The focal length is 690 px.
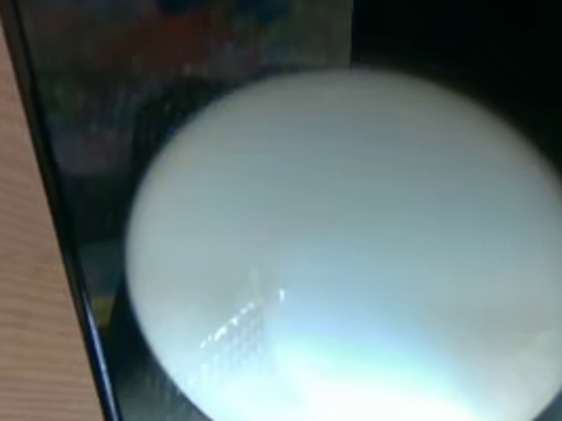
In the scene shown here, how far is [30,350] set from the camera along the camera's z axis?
0.870 ft

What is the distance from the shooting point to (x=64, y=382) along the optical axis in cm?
28.2

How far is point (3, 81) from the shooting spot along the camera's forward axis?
0.220 meters

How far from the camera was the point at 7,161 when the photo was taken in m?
0.230
